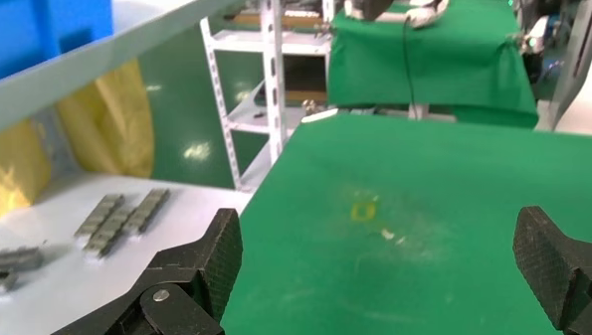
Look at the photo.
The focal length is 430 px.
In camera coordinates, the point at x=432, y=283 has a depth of 45.8cm.
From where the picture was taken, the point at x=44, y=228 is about 69.3cm away.
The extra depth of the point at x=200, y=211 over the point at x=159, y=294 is 61.6cm.
